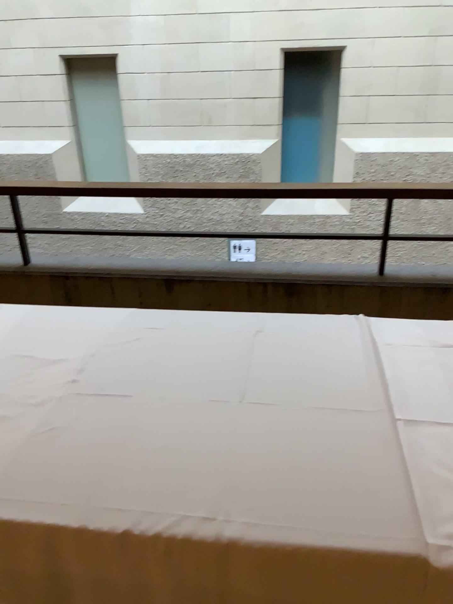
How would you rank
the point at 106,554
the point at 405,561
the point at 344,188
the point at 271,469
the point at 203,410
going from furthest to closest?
the point at 344,188 → the point at 203,410 → the point at 271,469 → the point at 106,554 → the point at 405,561

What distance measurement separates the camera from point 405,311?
2334mm

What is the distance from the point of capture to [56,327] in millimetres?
1571

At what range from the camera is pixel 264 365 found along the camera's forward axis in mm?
1352

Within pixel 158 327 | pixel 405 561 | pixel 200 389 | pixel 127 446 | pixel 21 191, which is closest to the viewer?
pixel 405 561

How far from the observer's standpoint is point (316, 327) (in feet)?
4.97

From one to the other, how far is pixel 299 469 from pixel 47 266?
2.01m

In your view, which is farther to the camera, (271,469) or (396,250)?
(396,250)

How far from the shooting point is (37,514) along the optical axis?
0.94 metres

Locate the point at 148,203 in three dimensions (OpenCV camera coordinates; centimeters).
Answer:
(-39, -46, 252)

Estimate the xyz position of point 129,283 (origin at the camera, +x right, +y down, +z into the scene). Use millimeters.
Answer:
(-493, -63, 2586)

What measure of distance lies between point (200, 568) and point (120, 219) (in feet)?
6.35

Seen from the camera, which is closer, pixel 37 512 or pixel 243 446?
pixel 37 512

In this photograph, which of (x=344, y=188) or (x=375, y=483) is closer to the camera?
(x=375, y=483)

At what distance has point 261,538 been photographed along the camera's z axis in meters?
0.88

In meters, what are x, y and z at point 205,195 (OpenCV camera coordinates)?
(-0.10, -0.49, 2.45)

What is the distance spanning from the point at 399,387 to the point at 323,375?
7.3 inches

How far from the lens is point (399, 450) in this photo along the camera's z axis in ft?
3.48

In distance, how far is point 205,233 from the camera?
252cm

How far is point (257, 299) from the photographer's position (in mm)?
2410

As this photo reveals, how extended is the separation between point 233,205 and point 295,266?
1.41ft

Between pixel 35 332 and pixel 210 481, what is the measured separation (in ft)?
2.70

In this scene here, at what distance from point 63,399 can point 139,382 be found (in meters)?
0.19
